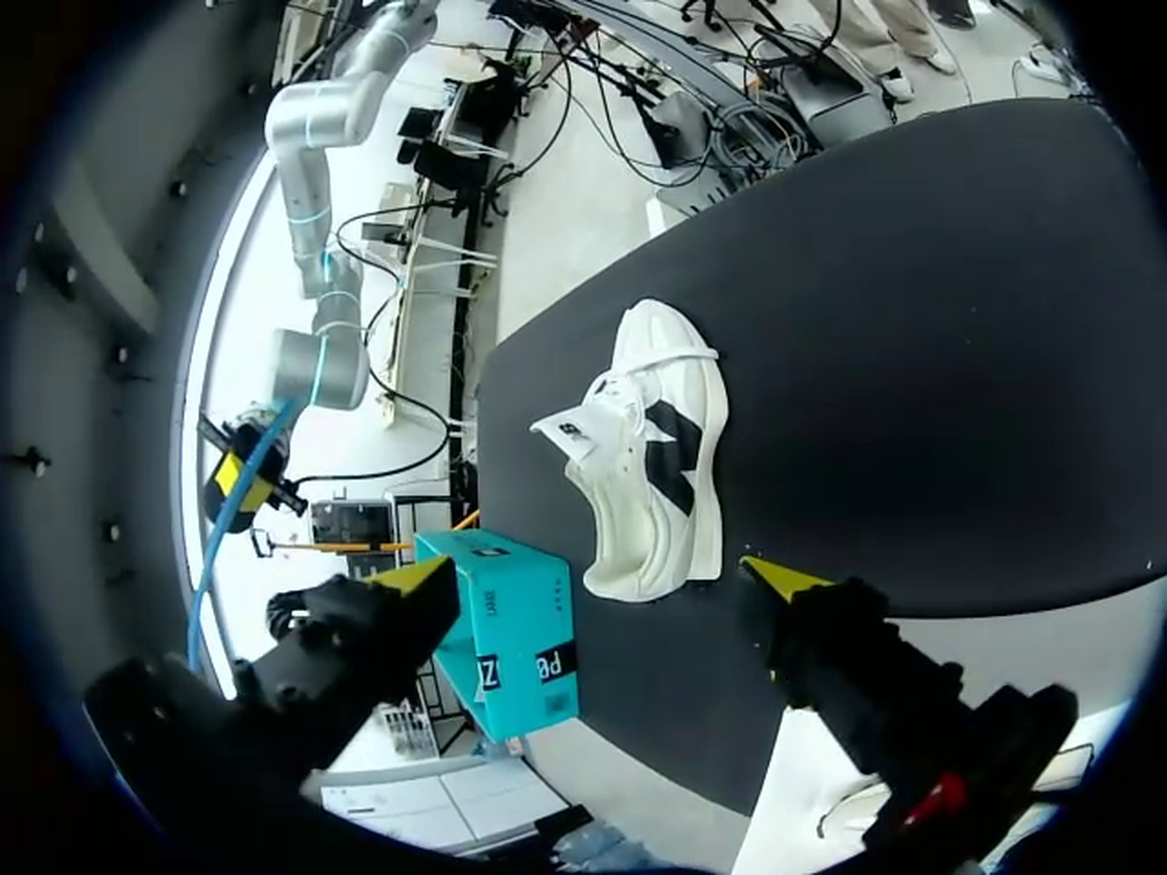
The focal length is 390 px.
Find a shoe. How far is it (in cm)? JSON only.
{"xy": [639, 442], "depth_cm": 31.6}
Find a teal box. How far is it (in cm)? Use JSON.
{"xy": [507, 651], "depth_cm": 45.9}
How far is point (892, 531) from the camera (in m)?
0.211
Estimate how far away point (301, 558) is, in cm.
222.0
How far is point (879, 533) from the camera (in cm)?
21.9
